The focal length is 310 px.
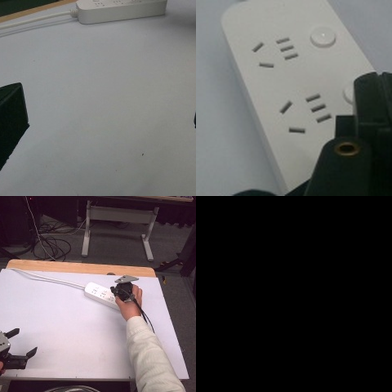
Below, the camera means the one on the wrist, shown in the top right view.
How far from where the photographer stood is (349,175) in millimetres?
63

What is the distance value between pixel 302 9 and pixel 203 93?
0.256 feet

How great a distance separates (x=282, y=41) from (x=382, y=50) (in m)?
0.079

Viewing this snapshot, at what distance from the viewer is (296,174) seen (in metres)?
0.133

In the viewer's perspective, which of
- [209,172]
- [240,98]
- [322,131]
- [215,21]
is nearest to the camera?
[322,131]

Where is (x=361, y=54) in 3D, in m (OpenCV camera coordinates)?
(0.038, -0.025, 0.168)

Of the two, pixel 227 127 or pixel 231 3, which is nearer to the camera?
pixel 227 127

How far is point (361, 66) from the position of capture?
16.3cm

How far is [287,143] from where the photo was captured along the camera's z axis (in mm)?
142

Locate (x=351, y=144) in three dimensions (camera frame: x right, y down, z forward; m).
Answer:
(0.014, 0.011, 0.072)

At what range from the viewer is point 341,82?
15.8cm

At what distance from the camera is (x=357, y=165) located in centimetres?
6.5

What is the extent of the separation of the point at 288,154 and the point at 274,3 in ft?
0.319

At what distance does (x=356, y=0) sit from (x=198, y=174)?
166 millimetres

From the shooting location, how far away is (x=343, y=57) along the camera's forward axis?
16.7 cm

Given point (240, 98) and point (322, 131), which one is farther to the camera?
point (240, 98)

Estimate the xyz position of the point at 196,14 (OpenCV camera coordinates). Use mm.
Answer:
(-68, -60, 229)

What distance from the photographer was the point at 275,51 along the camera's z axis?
0.170 m

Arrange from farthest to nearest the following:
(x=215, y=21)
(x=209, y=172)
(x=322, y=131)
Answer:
1. (x=215, y=21)
2. (x=209, y=172)
3. (x=322, y=131)

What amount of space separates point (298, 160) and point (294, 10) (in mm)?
94

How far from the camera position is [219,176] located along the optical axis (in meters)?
0.168

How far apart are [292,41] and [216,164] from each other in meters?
0.077
